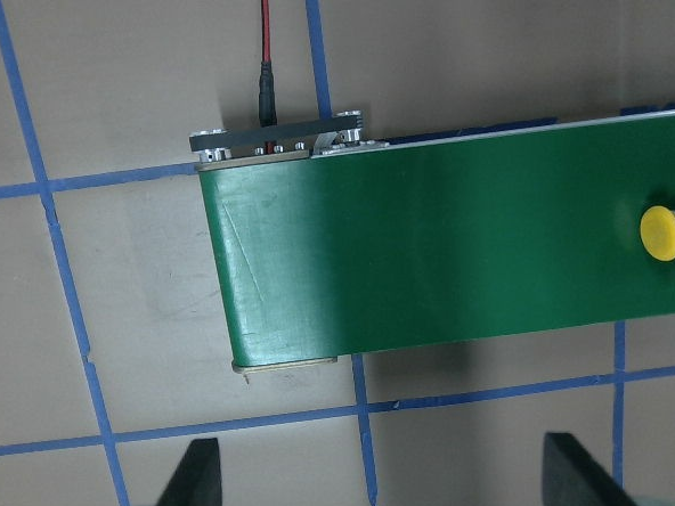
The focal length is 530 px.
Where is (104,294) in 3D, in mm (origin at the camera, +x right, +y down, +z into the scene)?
(-202, 36, 458)

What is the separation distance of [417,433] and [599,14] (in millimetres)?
390

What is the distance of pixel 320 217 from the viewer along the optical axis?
37.5 centimetres

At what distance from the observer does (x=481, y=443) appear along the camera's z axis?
50.5cm

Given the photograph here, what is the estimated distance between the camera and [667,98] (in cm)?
43.1

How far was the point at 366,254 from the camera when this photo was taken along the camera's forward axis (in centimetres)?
38.2

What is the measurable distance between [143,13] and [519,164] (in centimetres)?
30.2

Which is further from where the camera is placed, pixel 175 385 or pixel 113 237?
pixel 175 385

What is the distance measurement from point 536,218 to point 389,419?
9.29 inches

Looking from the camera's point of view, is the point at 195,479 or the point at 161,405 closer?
the point at 195,479

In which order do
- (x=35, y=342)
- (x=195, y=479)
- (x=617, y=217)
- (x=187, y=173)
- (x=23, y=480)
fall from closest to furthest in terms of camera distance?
(x=195, y=479) < (x=617, y=217) < (x=187, y=173) < (x=35, y=342) < (x=23, y=480)

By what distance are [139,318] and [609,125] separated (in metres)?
0.401

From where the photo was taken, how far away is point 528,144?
365mm

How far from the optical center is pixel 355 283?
1.267ft

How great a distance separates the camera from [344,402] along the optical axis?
1.609 ft

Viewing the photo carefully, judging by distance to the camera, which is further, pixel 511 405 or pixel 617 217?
pixel 511 405

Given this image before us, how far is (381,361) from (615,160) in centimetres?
25.1

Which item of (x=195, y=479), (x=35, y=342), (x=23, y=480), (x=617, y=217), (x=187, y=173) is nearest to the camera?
(x=195, y=479)

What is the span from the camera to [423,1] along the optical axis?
0.408 m

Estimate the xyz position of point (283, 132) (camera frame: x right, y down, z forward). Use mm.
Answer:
(-38, -85, 375)

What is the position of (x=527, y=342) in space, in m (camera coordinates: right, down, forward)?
(0.172, 0.081, 0.480)

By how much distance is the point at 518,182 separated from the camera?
0.372m

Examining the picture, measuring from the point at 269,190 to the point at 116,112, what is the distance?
154mm
